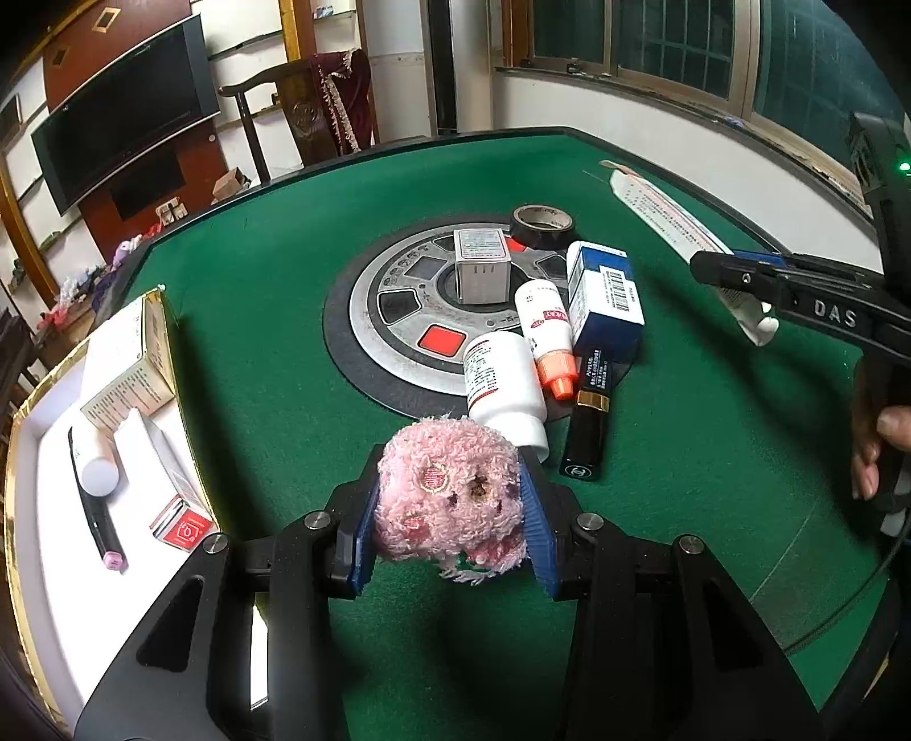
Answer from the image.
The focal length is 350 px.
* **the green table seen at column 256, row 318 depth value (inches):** 9.5
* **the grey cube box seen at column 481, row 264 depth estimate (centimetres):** 20.6
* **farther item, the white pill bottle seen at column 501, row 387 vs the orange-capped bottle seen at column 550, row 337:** orange-capped bottle
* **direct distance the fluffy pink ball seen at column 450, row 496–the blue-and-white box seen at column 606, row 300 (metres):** 0.140
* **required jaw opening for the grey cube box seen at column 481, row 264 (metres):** 0.034
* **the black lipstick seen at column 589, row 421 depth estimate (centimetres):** 15.4
